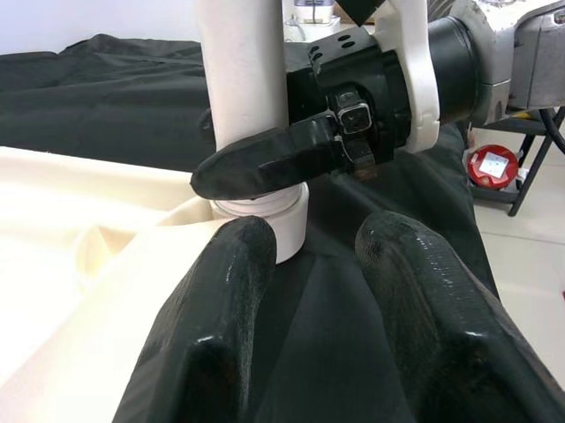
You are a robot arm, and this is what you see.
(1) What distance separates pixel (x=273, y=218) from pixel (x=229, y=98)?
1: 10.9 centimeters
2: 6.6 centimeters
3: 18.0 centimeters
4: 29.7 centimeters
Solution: 2
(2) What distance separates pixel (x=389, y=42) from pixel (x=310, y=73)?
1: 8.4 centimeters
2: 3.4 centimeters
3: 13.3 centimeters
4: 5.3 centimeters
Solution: 2
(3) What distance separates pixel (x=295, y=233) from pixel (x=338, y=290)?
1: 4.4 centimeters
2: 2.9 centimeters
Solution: 1
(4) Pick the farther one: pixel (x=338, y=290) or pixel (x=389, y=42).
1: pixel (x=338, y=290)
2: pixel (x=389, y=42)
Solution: 1
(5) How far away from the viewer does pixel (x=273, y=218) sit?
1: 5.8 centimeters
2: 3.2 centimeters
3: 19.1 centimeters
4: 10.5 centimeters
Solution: 3
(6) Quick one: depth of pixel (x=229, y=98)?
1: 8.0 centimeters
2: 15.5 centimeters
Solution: 2
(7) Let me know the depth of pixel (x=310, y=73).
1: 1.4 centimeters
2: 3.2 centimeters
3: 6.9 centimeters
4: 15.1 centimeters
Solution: 4
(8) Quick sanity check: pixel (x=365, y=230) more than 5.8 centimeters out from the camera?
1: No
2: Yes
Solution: 2
